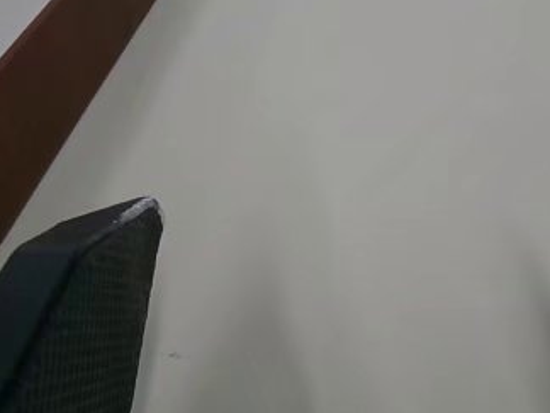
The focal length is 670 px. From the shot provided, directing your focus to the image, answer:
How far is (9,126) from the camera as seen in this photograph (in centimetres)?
14.2

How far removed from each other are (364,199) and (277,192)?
0.020 metres

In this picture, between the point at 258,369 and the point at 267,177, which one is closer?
the point at 258,369

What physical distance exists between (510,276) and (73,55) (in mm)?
115

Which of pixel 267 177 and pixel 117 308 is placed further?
pixel 267 177

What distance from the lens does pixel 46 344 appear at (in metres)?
0.065

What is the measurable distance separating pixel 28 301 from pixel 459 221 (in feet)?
0.328

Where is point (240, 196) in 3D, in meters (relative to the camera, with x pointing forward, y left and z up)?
(0.152, 0.008, 0.002)

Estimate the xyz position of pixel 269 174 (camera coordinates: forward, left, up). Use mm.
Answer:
(157, 1, 8)

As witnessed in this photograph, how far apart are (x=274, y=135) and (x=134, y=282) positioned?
8.4cm

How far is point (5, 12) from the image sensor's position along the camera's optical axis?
0.213 m

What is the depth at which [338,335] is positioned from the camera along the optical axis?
12.5 cm

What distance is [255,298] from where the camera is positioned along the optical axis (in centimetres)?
13.2

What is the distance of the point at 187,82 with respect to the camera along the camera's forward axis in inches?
7.30

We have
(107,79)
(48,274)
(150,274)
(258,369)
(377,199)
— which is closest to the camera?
(48,274)

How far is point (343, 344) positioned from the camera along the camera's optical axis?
12.3 centimetres

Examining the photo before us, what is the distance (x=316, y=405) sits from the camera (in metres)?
0.115

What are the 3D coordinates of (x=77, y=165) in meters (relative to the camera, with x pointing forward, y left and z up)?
(0.162, 0.047, 0.010)

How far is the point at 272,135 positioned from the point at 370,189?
3.1 cm

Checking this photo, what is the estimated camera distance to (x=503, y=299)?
0.129 m

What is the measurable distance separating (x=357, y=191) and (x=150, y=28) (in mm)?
94

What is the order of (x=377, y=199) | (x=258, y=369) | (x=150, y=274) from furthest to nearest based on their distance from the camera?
(x=377, y=199) → (x=258, y=369) → (x=150, y=274)
